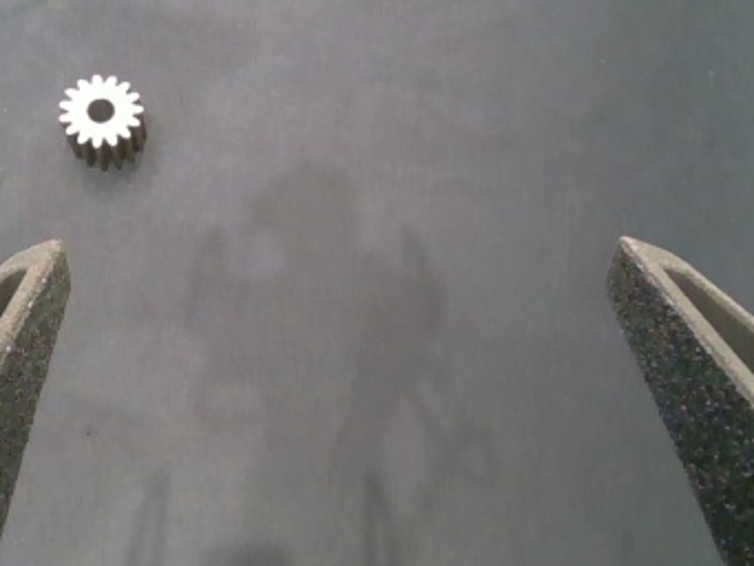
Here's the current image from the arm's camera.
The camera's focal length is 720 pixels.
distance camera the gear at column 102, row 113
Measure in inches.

14.8in

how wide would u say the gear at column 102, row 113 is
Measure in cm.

4.2cm

